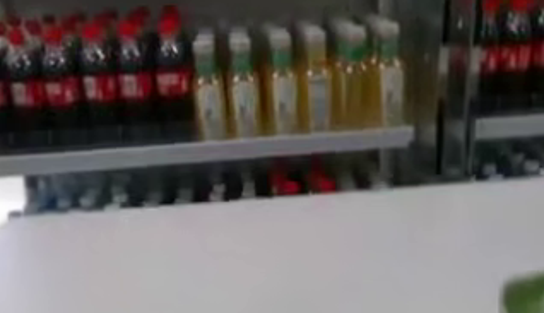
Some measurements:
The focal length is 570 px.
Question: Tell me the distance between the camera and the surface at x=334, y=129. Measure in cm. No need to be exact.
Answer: 116

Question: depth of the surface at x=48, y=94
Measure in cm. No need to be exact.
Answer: 109

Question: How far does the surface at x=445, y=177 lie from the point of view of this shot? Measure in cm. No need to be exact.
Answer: 107

